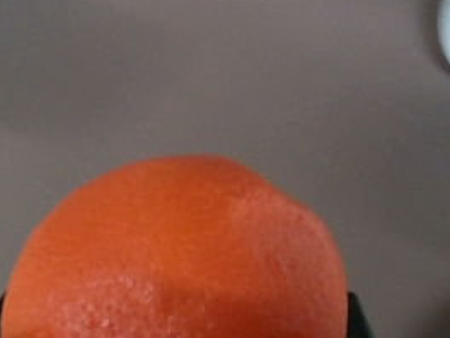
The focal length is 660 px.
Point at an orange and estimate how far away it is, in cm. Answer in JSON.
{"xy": [174, 309], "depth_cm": 11.2}
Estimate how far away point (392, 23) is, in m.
0.284
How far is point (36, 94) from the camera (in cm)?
30.9
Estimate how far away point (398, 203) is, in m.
0.319
